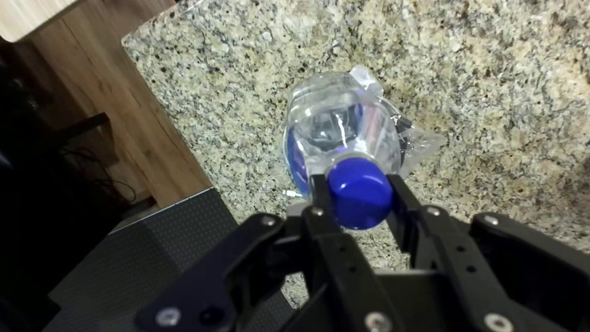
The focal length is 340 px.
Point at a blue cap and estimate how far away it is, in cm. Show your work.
Pixel: (361, 189)
Endpoints: (354, 157), (369, 228)
Apparent span = sqrt((369 - 354)**2 + (228 - 157)**2) = 73 px
Physical span ~ 3.4 cm
Distance = focal length * physical span / apparent span = 340 * 3.4 / 73 = 15.8 cm
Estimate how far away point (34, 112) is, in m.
1.335
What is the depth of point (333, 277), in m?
0.086
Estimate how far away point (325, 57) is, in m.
0.414
